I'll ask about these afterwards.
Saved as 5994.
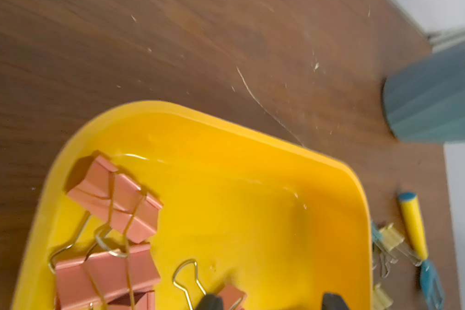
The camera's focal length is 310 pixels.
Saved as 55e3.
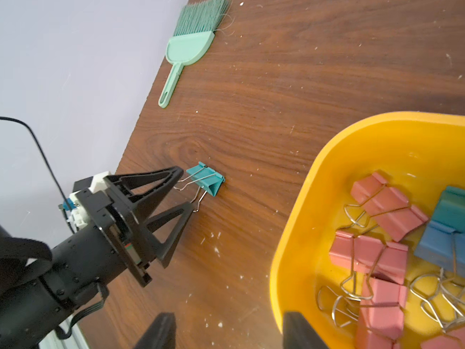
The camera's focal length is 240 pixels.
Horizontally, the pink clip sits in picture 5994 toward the left.
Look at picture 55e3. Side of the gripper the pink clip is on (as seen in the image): right
